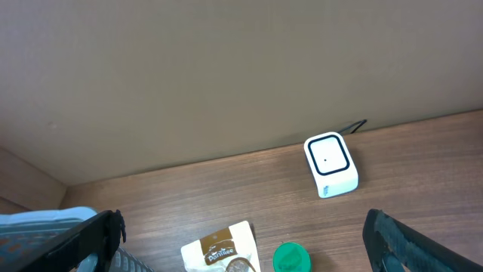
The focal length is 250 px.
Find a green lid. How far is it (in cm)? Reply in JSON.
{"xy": [290, 255], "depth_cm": 42.9}
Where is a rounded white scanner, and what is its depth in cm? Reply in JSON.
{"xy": [333, 167], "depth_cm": 52.7}
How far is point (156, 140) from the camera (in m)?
0.66
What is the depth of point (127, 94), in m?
0.54
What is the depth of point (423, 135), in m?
0.59
